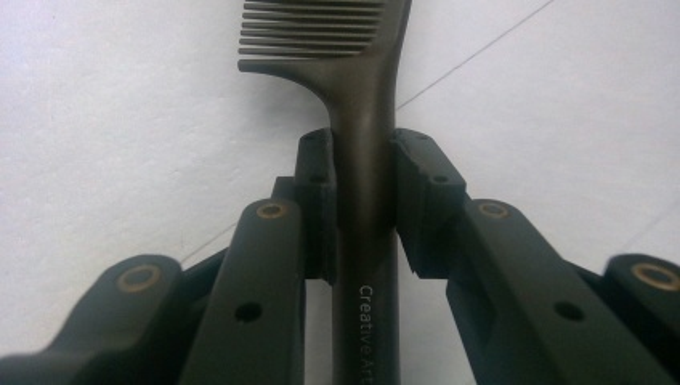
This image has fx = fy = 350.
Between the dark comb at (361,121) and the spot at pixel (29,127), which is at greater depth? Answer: The spot at pixel (29,127).
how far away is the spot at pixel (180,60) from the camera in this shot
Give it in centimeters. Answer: 12.1cm.
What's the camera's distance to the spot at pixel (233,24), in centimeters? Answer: 12.4cm.
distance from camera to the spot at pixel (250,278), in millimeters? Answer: 60mm.
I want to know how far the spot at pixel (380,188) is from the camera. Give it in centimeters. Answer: 9.6cm.
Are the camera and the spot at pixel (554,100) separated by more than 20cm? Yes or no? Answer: No.
